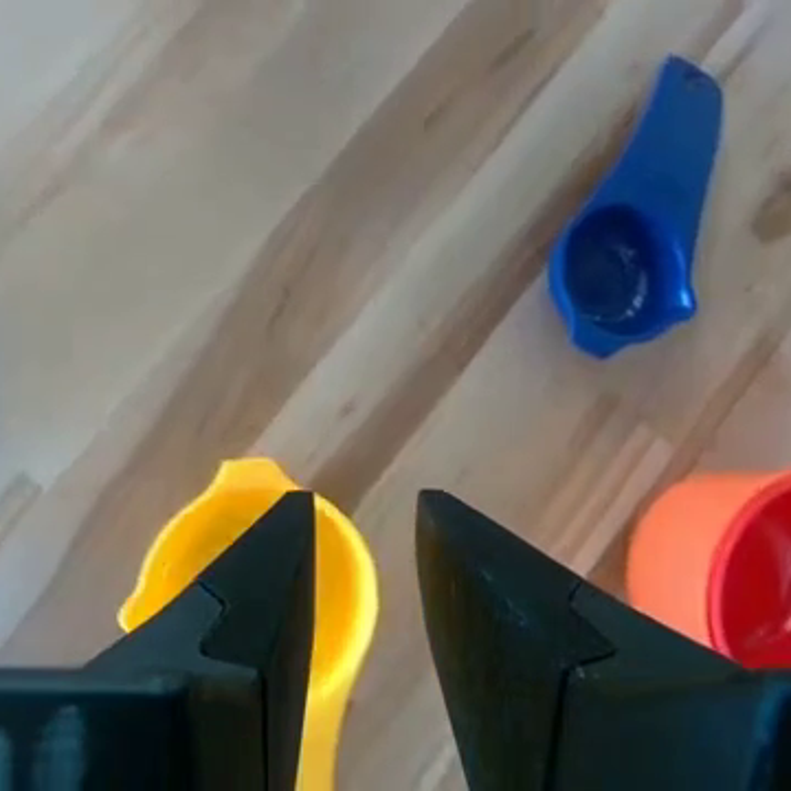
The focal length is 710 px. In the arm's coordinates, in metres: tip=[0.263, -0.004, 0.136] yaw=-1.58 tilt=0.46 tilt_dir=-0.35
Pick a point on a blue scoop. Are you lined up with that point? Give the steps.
Blue scoop: at (622, 251)
Where the gripper would land: (270, 490)
Error right in the picture ≈ 0.133 m
Error up in the picture ≈ 0.090 m
Picture right, in the arm's axes = (cos(yaw), sin(yaw)) = (cos(-1.58), sin(-1.58)) = (-0.009, -1.000)
Picture up, in the arm's axes = (-sin(yaw), cos(yaw)) = (1.000, -0.009)
Move = error right * picture right + error up * picture up = 0.133 * (-0.009, -1.000) + 0.090 * (1.000, -0.009) = (0.089, -0.134) m
New position = tip + move = (0.263, -0.004) + (0.089, -0.134) = (0.352, -0.138) m
Distance to move = sqrt(0.089^2 + (-0.134)^2) = 0.161 m
Lined up (within 0.02 m)? 0.161 >= 0.02, so no
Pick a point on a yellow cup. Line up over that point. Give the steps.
Yellow cup: at (247, 486)
Where the gripper would land: (270, 490)
Error right in the picture ≈ -0.012 m
Error up in the picture ≈ 0.003 m
Picture right, in the arm's axes = (cos(yaw), sin(yaw)) = (cos(-1.58), sin(-1.58)) = (-0.009, -1.000)
Picture up, in the arm's axes = (-sin(yaw), cos(yaw)) = (1.000, -0.009)
Move = error right * picture right + error up * picture up = -0.012 * (-0.009, -1.000) + 0.003 * (1.000, -0.009) = (0.003, 0.012) m
New position = tip + move = (0.263, -0.004) + (0.003, 0.012) = (0.266, 0.008) m
Distance to move = sqrt(0.003^2 + 0.012^2) = 0.012 m
Lined up already (within 0.02 m)? 0.012 < 0.02, so yes
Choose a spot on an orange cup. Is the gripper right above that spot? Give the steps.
Orange cup: at (778, 567)
Where the gripper would land: (270, 490)
Error right in the picture ≈ 0.193 m
Error up in the picture ≈ -0.031 m
Picture right, in the arm's axes = (cos(yaw), sin(yaw)) = (cos(-1.58), sin(-1.58)) = (-0.009, -1.000)
Picture up, in the arm's axes = (-sin(yaw), cos(yaw)) = (1.000, -0.009)
Move = error right * picture right + error up * picture up = 0.193 * (-0.009, -1.000) + (-0.031) * (1.000, -0.009) = (-0.033, -0.193) m
New position = tip + move = (0.263, -0.004) + (-0.033, -0.193) = (0.230, -0.197) m
Distance to move = sqrt((-0.033)^2 + (-0.193)^2) = 0.196 m
Lined up (within 0.02 m)? 0.196 >= 0.02, so no
